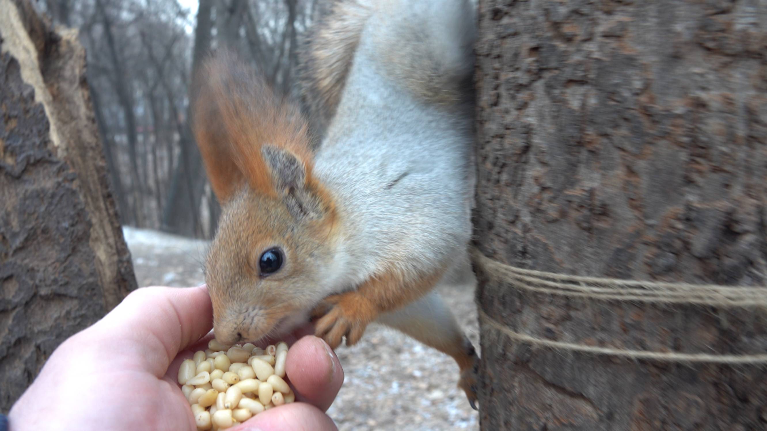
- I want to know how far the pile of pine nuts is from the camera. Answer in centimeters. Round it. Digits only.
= 35
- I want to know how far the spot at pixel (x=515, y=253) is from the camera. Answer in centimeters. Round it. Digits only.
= 31
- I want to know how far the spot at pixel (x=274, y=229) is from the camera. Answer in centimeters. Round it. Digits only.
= 38
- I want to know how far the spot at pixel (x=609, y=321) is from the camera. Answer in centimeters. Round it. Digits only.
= 28
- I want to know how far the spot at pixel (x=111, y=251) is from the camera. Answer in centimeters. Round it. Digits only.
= 52
